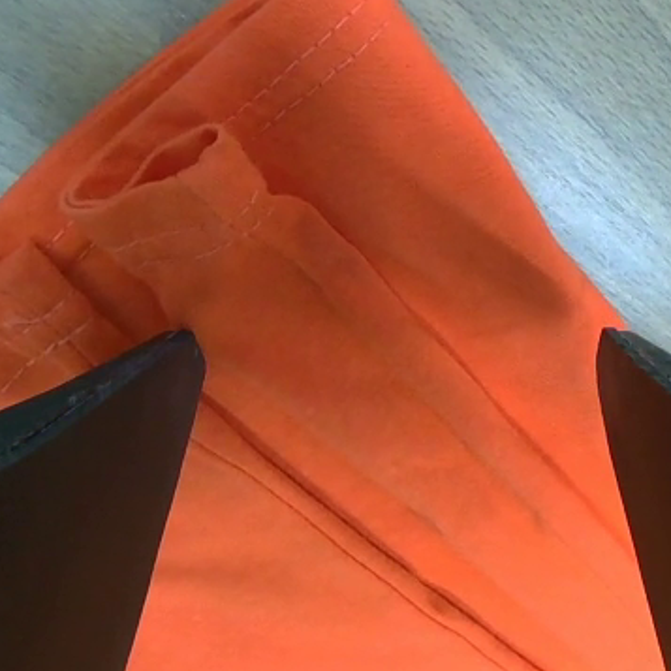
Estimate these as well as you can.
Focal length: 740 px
### distance camera the orange cloth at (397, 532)
Tell me briefly.
Looks like 0.19 metres.

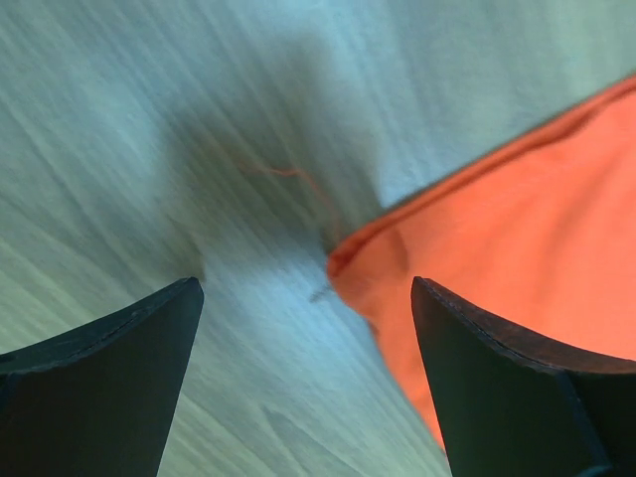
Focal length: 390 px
### distance camera the orange cloth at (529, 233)
Tell me briefly.
Looks like 0.16 metres.

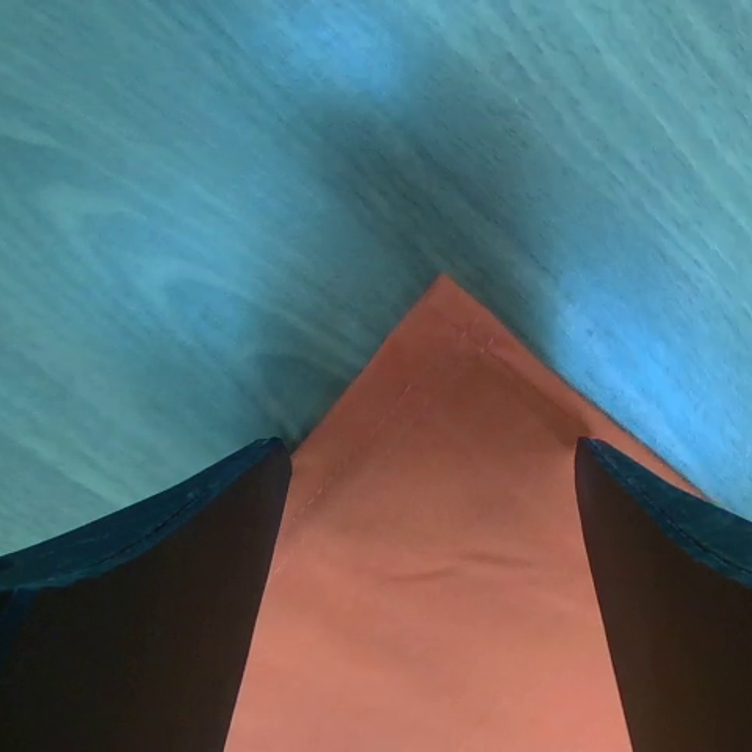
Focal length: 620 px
### distance camera the orange cloth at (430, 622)
Tell me briefly.
Looks like 0.18 metres.

